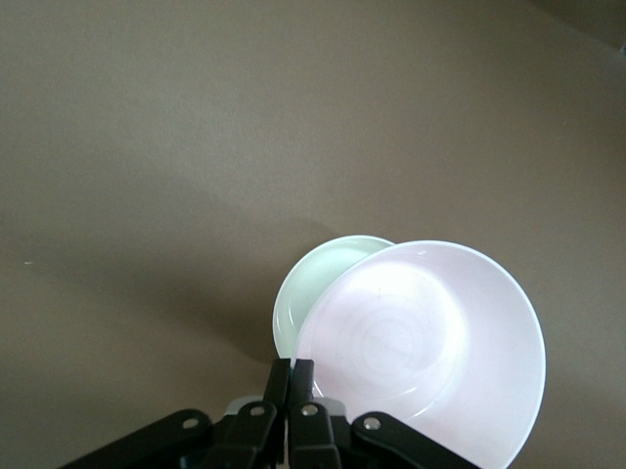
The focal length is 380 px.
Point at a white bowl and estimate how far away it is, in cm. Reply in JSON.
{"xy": [303, 292], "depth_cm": 28.6}
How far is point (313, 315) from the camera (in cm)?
18.8
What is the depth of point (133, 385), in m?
0.283
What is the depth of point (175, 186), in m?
0.274
